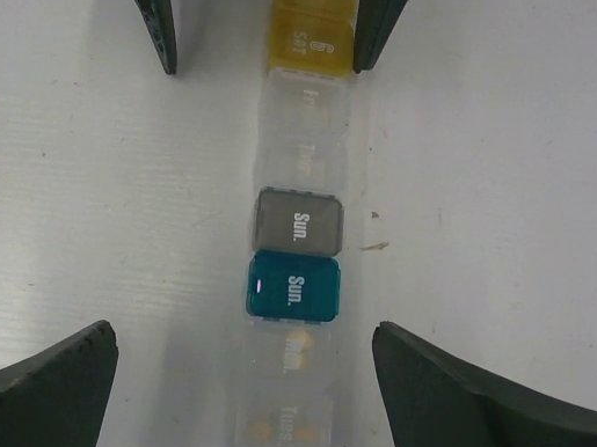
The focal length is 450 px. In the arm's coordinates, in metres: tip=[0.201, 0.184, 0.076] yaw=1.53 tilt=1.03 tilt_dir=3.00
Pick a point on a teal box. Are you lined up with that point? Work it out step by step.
Teal box: pixel (290, 286)
Going straight down, the gripper lands at: (225, 334)
Offset right in the image ≈ 0.025 m
Offset up in the image ≈ 0.020 m
Image right, in the arm's axes = (cos(yaw), sin(yaw)) = (cos(1.53), sin(1.53)) = (0.041, 0.999)
Image up, in the arm's axes = (-sin(yaw), cos(yaw)) = (-0.999, 0.041)
Move = offset right · image right + offset up · image up = 0.025 · (0.041, 0.999) + 0.020 · (-0.999, 0.041) = (-0.019, 0.026) m
Target = tip + move = (0.201, 0.184) + (-0.019, 0.026) = (0.182, 0.210) m
Length of the move = √((-0.019)² + 0.026²) = 0.032 m
Lined up (within 0.02 m)? 0.032 ≥ 0.02, so no
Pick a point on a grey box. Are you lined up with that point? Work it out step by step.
Grey box: pixel (298, 222)
Going straight down, the gripper lands at: (225, 334)
Offset right in the image ≈ 0.030 m
Offset up in the image ≈ 0.048 m
Image right, in the arm's axes = (cos(yaw), sin(yaw)) = (cos(1.53), sin(1.53)) = (0.041, 0.999)
Image up, in the arm's axes = (-sin(yaw), cos(yaw)) = (-0.999, 0.041)
Move = offset right · image right + offset up · image up = 0.030 · (0.041, 0.999) + 0.048 · (-0.999, 0.041) = (-0.047, 0.032) m
Target = tip + move = (0.201, 0.184) + (-0.047, 0.032) = (0.154, 0.216) m
Length of the move = √((-0.047)² + 0.032²) = 0.057 m
Lined up (within 0.02 m)? 0.057 ≥ 0.02, so no
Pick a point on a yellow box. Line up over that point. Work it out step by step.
Yellow box: pixel (306, 43)
Going straight down, the gripper lands at: (225, 334)
Offset right in the image ≈ 0.035 m
Offset up in the image ≈ 0.135 m
Image right, in the arm's axes = (cos(yaw), sin(yaw)) = (cos(1.53), sin(1.53)) = (0.041, 0.999)
Image up, in the arm's axes = (-sin(yaw), cos(yaw)) = (-0.999, 0.041)
Move = offset right · image right + offset up · image up = 0.035 · (0.041, 0.999) + 0.135 · (-0.999, 0.041) = (-0.133, 0.041) m
Target = tip + move = (0.201, 0.184) + (-0.133, 0.041) = (0.068, 0.225) m
Length of the move = √((-0.133)² + 0.041²) = 0.139 m
Lined up before the move (within 0.02 m)? 0.139 ≥ 0.02, so no
